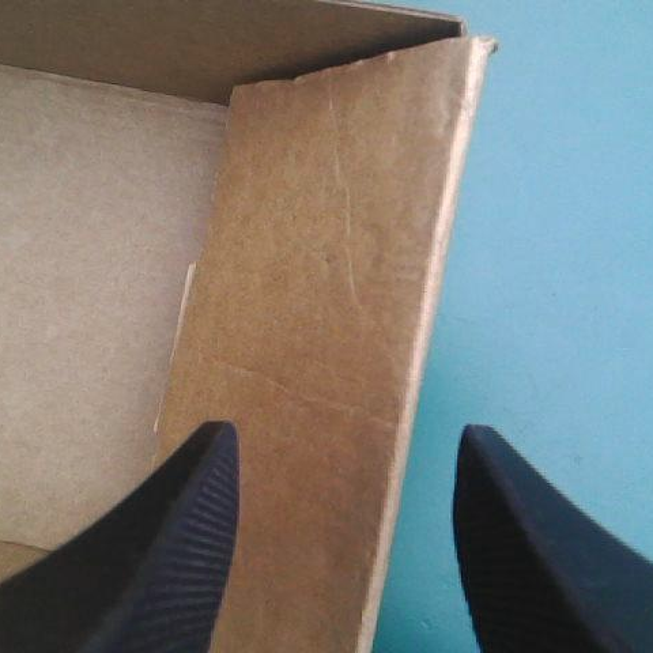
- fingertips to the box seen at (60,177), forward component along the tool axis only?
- 14.2 cm.
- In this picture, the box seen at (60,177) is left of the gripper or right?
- Left.
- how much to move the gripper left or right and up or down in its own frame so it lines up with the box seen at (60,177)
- Left 10.3 cm, up 2.6 cm.
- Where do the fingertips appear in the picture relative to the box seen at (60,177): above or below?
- Below.
